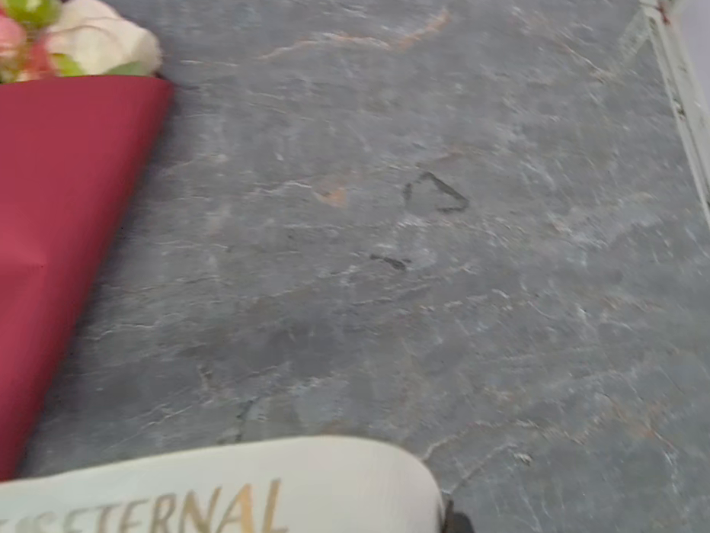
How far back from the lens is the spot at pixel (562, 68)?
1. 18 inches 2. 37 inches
1.

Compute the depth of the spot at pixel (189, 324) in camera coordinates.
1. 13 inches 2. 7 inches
1.

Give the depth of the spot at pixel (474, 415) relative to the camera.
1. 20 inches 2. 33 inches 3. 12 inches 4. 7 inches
3.

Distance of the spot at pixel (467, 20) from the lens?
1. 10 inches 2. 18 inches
2.

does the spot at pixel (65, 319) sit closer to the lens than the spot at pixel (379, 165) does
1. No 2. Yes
2.

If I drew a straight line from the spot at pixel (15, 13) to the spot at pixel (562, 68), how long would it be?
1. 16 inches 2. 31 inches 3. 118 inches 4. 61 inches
1.

